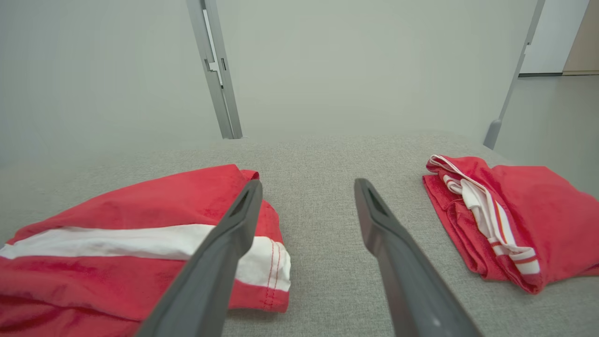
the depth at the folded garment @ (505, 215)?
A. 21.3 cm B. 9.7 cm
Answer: A
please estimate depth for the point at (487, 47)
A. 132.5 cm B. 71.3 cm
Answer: B
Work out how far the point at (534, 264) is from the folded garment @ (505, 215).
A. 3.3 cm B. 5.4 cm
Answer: B
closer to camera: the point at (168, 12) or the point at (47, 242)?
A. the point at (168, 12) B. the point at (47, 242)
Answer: B
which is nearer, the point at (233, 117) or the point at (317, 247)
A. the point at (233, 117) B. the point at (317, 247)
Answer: B
